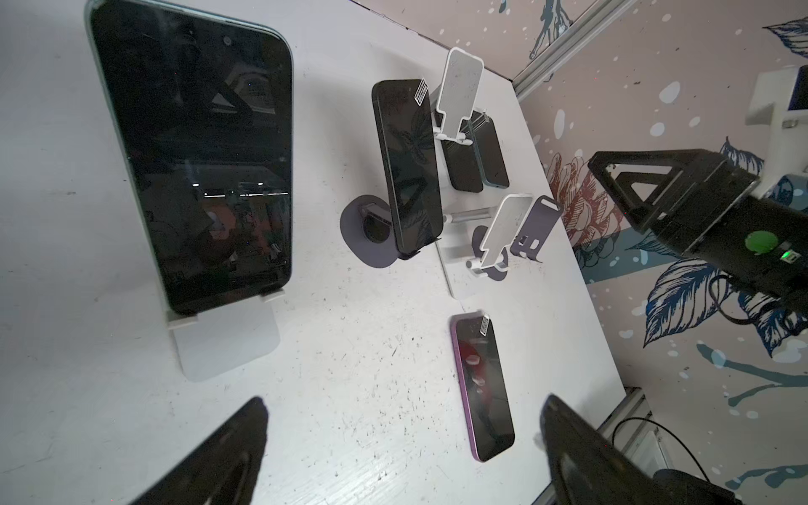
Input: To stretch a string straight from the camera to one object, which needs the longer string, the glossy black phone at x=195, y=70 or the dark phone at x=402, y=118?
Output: the dark phone
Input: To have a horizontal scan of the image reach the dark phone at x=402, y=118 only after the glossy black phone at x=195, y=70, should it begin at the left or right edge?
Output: left
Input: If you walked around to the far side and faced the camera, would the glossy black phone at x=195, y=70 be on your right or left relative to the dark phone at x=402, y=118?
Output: right
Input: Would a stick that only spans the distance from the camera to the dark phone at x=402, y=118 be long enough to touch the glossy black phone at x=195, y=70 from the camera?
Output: yes
